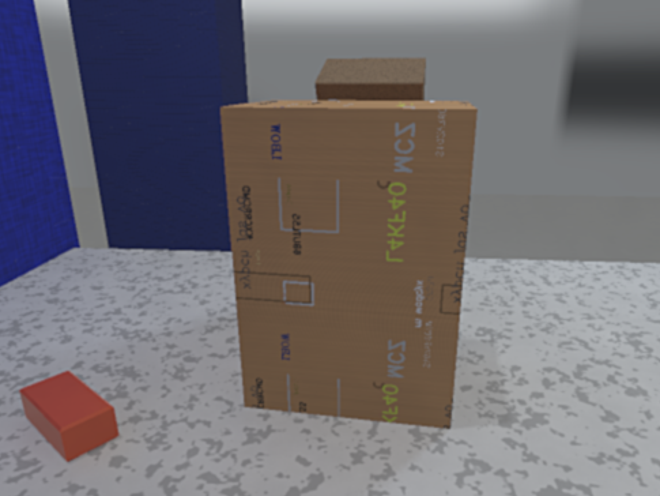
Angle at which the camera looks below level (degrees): 18
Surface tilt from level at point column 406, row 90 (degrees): 70
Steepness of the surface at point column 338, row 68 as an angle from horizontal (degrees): 22
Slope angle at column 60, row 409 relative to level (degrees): 0
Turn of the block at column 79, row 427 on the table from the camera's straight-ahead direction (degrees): 47
